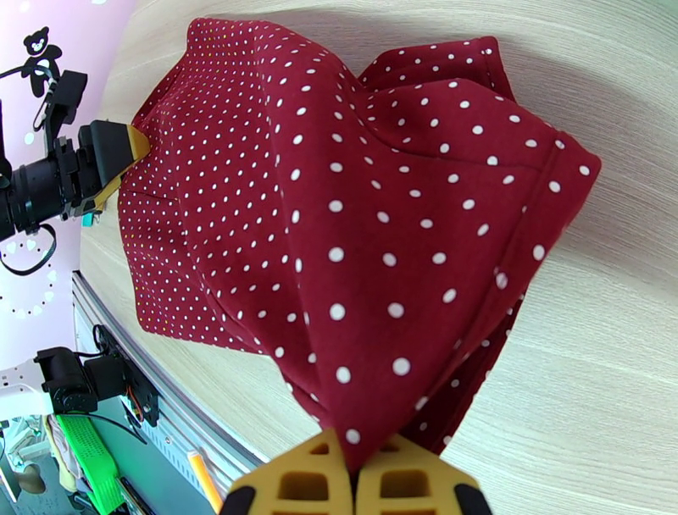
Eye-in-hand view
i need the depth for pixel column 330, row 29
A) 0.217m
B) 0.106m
A
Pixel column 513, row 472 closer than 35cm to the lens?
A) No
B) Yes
B
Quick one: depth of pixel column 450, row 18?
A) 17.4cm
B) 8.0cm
A
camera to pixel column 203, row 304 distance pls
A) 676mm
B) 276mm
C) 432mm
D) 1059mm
B
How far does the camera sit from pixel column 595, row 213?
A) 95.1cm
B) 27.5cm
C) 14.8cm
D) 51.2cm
C
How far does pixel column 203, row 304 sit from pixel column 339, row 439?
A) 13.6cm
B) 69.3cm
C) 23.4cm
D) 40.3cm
C
